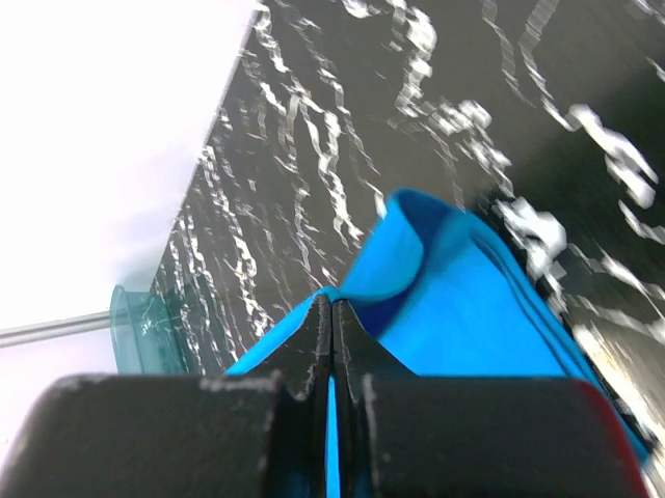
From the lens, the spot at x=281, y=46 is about 39.9 cm away.
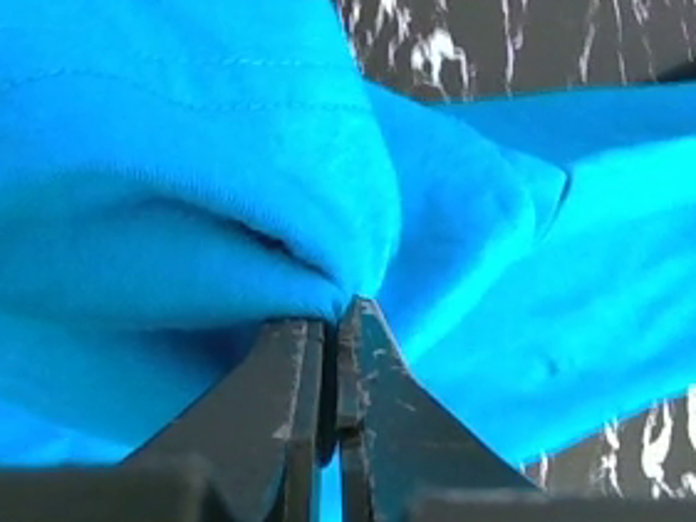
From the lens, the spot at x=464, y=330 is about 41.6 cm away.
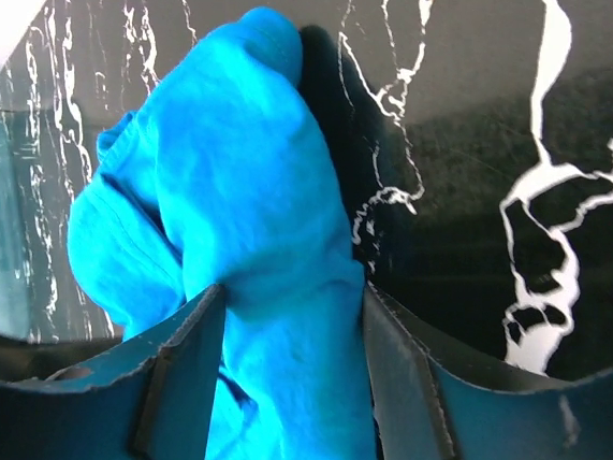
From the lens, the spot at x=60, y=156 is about 37.9 cm away.
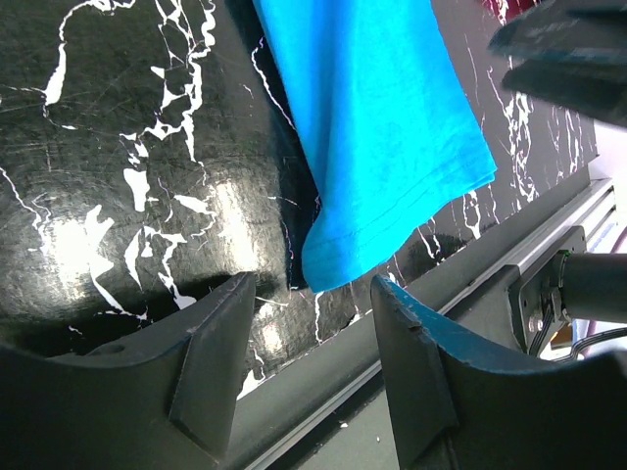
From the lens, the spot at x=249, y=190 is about 15.6 cm away.
